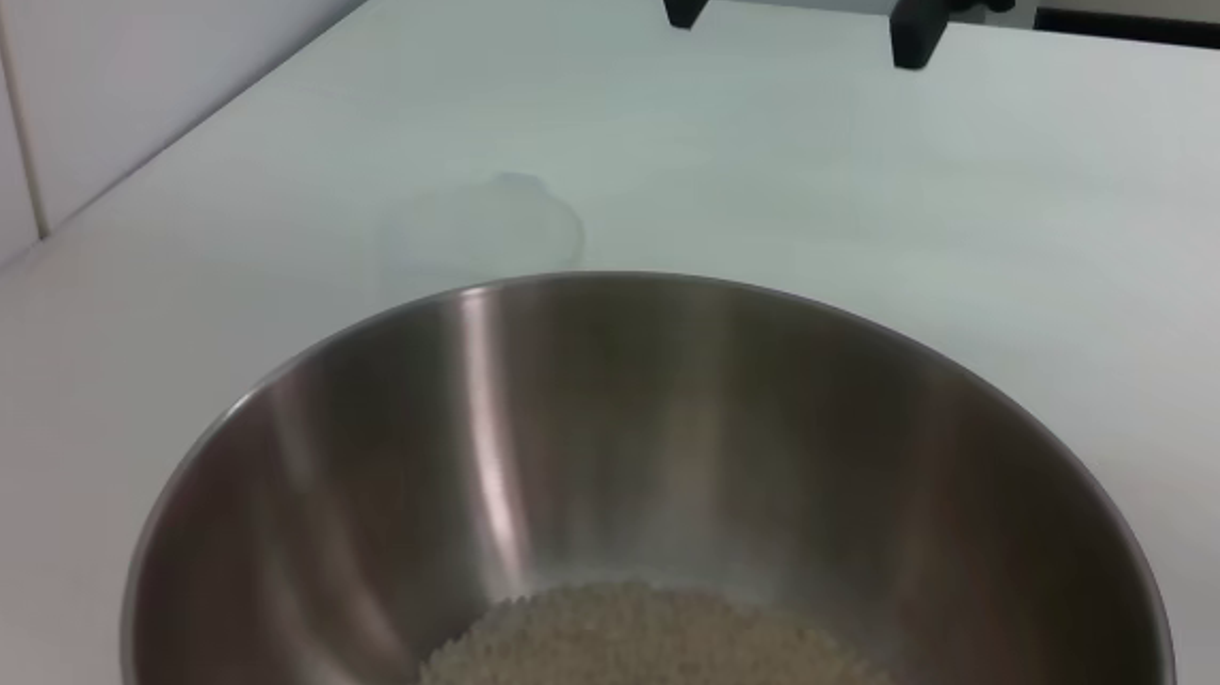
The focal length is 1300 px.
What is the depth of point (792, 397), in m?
0.377
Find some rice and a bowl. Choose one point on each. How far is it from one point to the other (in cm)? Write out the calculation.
Rice: at (647, 645), depth ≈ 37.1 cm
Bowl: at (495, 487), depth ≈ 38.4 cm
Gap in the image plane ≈ 6.0 cm
Depth gap = 38.4 − 37.1 = 1.3 cm
Total distance = √(gap in the image plane² + depth gap²) = √(6.0² + 1.3²) = 6.1 cm
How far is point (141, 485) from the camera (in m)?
0.442
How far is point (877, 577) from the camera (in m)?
0.357
